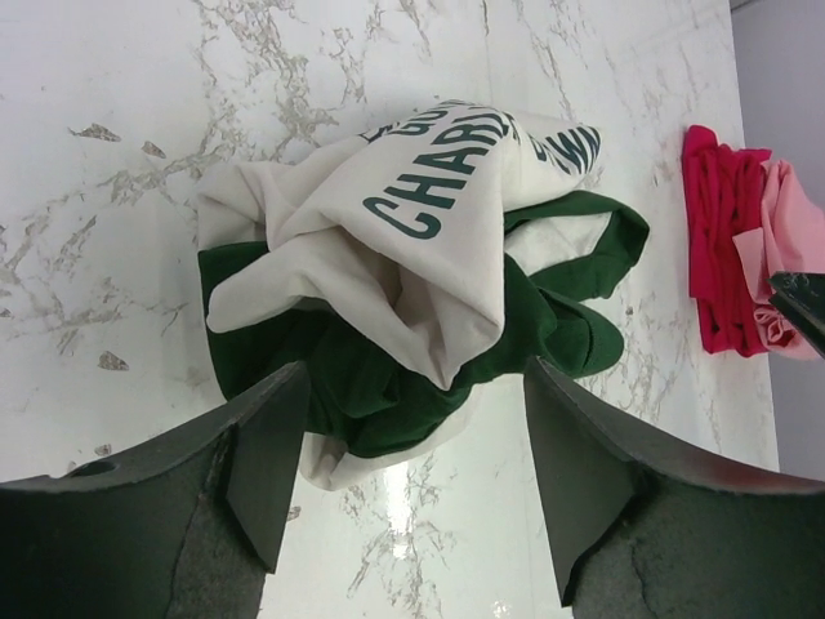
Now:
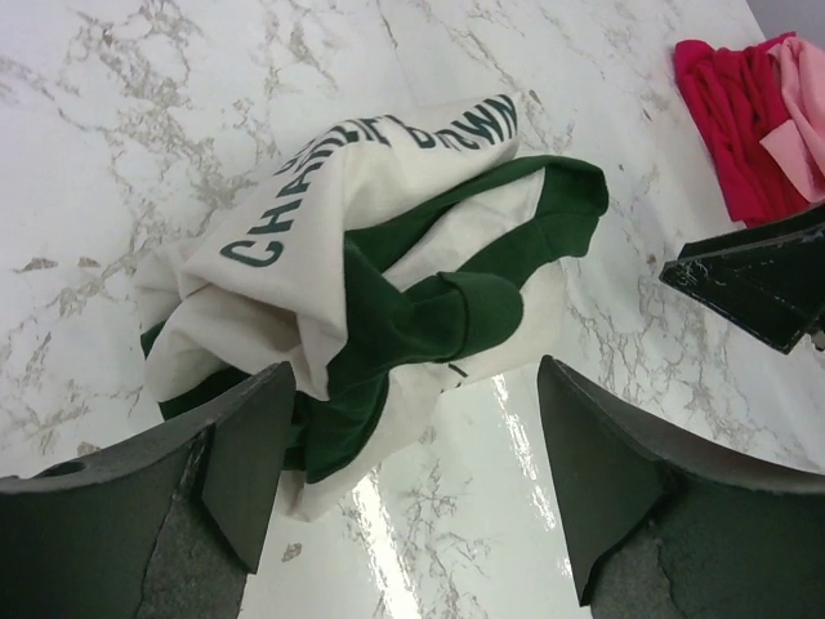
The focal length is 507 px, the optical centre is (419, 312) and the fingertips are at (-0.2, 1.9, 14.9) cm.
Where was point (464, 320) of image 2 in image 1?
[588, 349]
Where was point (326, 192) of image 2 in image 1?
[494, 184]
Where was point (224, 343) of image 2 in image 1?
[350, 301]
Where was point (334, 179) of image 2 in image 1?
[498, 172]
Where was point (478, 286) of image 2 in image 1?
[595, 319]
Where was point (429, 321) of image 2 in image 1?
[555, 341]
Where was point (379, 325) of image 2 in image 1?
[525, 334]
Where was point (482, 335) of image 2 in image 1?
[593, 365]
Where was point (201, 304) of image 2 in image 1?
[319, 248]
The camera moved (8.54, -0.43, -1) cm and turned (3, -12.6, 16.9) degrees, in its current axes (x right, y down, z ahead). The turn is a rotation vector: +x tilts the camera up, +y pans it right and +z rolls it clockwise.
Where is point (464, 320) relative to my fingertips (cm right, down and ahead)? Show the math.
Same point in image 1: (588, 349)
Lens distortion: small
With the camera's turn undone = (588, 349) rotated by (-3, 12.6, -16.9) degrees = (731, 307)
Shift in x = 731 - 464 = 267 px
Pixels from centre = 731 - 419 = 312 px
Depth = (focal length × move right - pixels from centre × move ahead) / shift = (507 × 8.54 - 312 × (-1)) / 267 = (4329.78 - (-312)) / 267 = 4641.78 / 267 = 17.4 cm
Right of the camera = (x - centre x) × depth / focal length = (464 - 419) × 17.4 / 507 = 1.5 cm
Down from the camera = (y - centre y) × depth / focal length = (320 - 312) × 17.4 / 507 = 0.3 cm
Offset = (right, down, depth) - fingertips = (1.5, 0.3, 17.4) - (-0.2, 1.9, 14.9) = (1.7, -1.6, 2.5) cm
Between the fingers? no
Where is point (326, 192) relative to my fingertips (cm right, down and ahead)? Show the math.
Same point in image 1: (494, 184)
Lens distortion: small
With the camera's turn undone = (494, 184) rotated by (-3, 12.6, -16.9) degrees = (571, 172)
Shift in x = 571 - 326 = 245 px
Pixels from centre = 571 - 419 = 152 px
Depth = (focal length × move right - pixels from centre × move ahead) / shift = (507 × 8.54 - 152 × (-1)) / 245 = (4329.78 - (-152)) / 245 = 4481.78 / 245 = 18.3 cm
Right of the camera = (x - centre x) × depth / focal length = (326 - 419) × 18.3 / 507 = -3.4 cm
Down from the camera = (y - centre y) × depth / focal length = (192 - 312) × 18.3 / 507 = -4.3 cm
Offset = (right, down, depth) - fingertips = (-3.4, -4.3, 18.3) - (-0.2, 1.9, 14.9) = (-3.2, -6.2, 3.4) cm
Between the fingers? no
